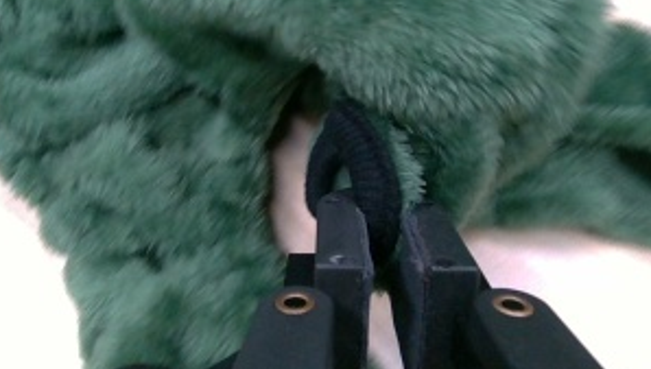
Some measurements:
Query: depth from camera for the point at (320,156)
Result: 11.2 cm
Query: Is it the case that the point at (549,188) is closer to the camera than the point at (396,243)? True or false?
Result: False
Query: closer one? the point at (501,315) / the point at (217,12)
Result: The point at (501,315)
